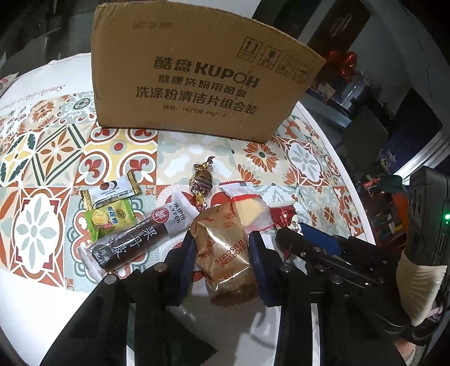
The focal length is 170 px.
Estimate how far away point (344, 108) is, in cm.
230.4
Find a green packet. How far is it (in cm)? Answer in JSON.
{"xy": [112, 218], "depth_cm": 11.7}
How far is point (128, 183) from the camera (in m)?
0.142
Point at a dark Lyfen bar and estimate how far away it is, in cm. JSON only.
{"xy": [141, 239], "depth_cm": 11.5}
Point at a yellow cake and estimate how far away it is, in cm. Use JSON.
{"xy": [249, 208], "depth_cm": 16.7}
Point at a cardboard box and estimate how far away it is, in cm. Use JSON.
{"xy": [197, 79], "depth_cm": 13.8}
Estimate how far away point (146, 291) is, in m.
0.060
